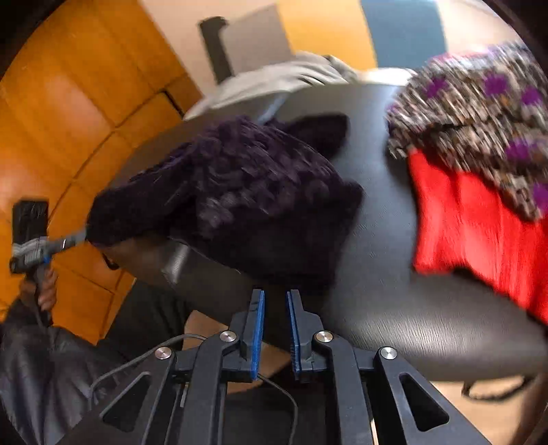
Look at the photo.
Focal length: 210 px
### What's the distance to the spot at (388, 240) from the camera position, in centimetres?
About 17.2 centimetres.

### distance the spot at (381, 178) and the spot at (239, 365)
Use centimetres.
About 23.0 centimetres.

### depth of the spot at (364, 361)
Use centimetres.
About 6.7 centimetres.

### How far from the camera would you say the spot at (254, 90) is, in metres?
About 0.718 metres.

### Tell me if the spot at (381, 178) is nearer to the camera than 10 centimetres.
No.

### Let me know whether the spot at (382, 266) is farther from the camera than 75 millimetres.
Yes.

